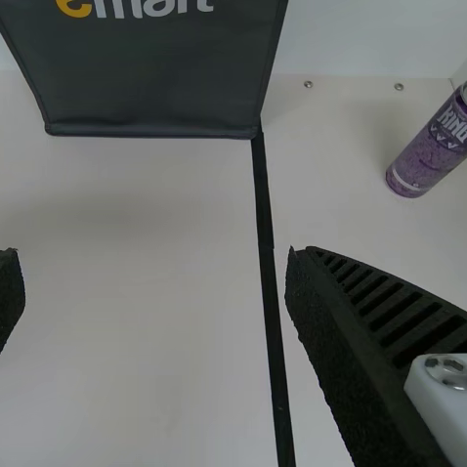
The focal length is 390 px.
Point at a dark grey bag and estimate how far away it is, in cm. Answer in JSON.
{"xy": [153, 88], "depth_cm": 47.0}
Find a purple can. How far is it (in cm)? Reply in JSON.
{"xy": [441, 143], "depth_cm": 40.9}
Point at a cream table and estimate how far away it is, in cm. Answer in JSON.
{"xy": [123, 342], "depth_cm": 41.8}
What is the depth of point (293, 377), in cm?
40.5
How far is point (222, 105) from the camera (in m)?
0.493
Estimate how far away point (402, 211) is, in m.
0.496
